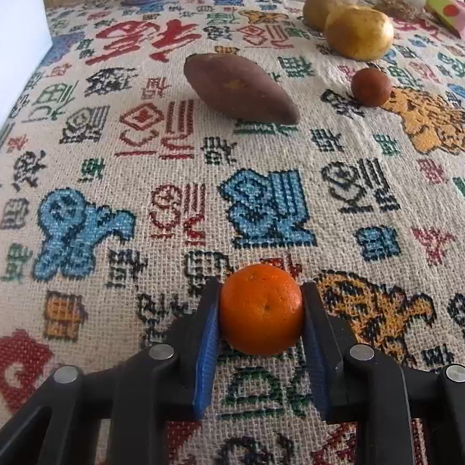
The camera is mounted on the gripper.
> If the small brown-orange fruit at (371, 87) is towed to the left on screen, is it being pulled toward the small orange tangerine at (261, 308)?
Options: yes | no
yes
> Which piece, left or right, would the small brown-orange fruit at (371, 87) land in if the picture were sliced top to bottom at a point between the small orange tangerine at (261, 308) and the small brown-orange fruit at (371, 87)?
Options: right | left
right
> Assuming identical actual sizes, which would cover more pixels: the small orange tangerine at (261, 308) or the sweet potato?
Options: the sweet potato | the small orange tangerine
the small orange tangerine
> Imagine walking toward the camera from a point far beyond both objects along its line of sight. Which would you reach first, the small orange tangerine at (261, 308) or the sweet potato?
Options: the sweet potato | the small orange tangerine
the sweet potato
